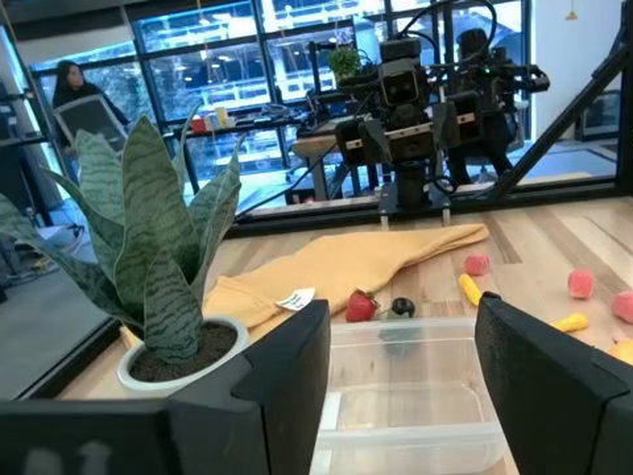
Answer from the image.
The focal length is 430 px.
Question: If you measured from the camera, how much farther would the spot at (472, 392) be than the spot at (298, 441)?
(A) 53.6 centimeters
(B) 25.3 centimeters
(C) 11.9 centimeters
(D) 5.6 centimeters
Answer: (B) 25.3 centimeters

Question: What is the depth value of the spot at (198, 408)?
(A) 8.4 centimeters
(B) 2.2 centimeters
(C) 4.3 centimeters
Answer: (C) 4.3 centimeters

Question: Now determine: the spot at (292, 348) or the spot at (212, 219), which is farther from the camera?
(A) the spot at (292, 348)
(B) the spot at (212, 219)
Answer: (B) the spot at (212, 219)

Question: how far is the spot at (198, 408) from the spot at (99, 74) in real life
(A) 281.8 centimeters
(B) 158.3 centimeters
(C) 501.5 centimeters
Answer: (C) 501.5 centimeters

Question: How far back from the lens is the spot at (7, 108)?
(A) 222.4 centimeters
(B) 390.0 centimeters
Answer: (B) 390.0 centimeters

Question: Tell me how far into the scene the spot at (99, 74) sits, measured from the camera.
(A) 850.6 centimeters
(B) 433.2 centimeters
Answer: (B) 433.2 centimeters

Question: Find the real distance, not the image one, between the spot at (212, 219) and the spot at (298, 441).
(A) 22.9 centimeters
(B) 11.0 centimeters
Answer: (A) 22.9 centimeters

